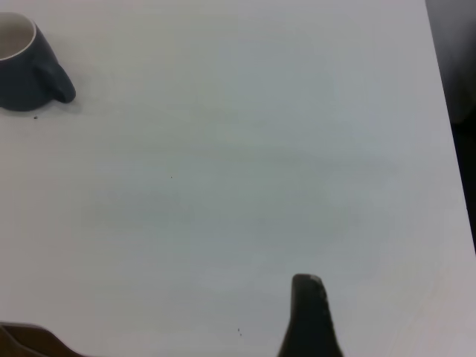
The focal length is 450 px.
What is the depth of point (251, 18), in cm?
63.9
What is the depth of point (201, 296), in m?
0.46
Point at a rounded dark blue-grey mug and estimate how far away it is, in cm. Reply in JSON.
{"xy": [33, 79], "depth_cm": 51.8}
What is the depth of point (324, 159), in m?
0.54
